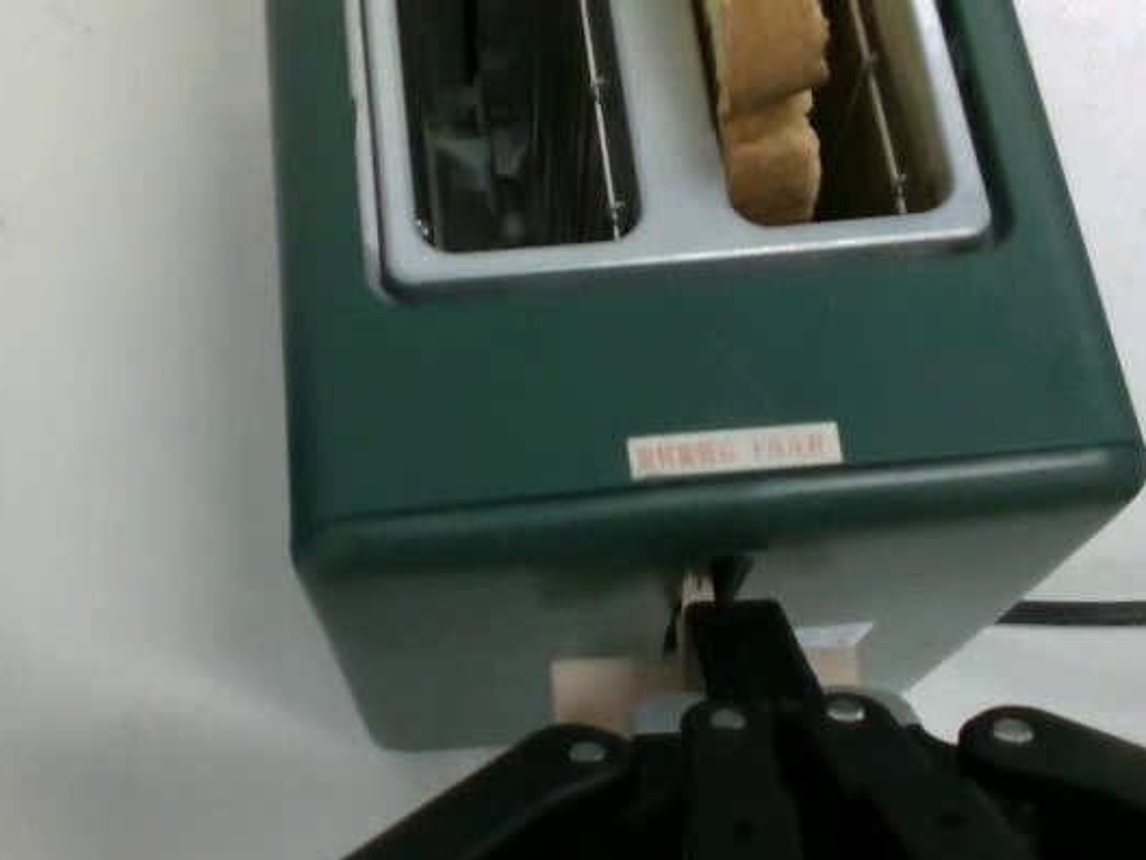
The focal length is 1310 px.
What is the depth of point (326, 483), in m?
0.181
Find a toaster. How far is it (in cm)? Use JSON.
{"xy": [595, 400], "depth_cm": 18.5}
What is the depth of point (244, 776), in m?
0.321
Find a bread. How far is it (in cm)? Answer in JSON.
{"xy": [769, 44], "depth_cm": 18.4}
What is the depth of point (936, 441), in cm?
18.4
